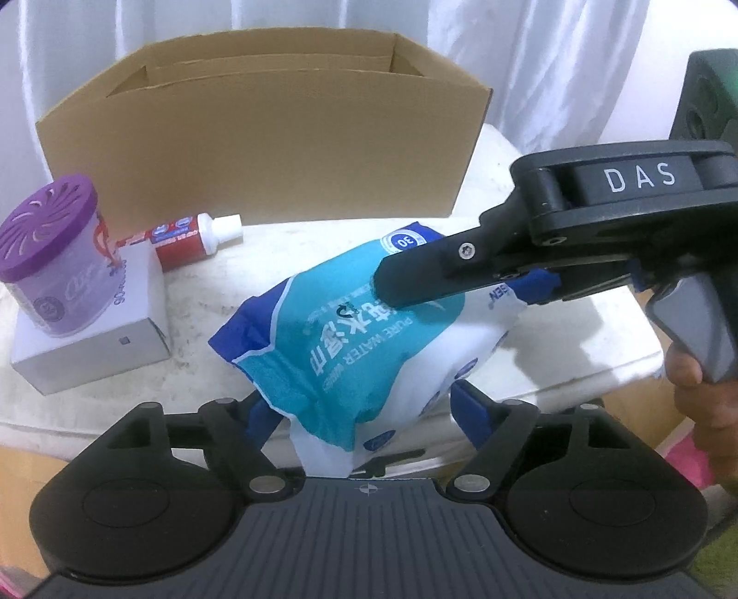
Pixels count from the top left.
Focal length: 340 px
Operator: What is the depth value of the white carton at <92, 341>?
Robot: around 11.6cm
Operator: The red toothpaste tube at <188, 239> further away than the spot at <138, 77>? Reply YES or NO.
Robot: NO
Operator: Check the photo: how much farther is the open cardboard box at <258, 148> than the spot at <528, 264>?
Robot: around 9.4cm
Operator: I wonder if the table at <553, 349> is further away from the camera than the spot at <281, 92>. Reply YES or NO.
Robot: YES
Operator: From this vantage point, how far off is the spot at <264, 142>?
Robot: around 17.2cm
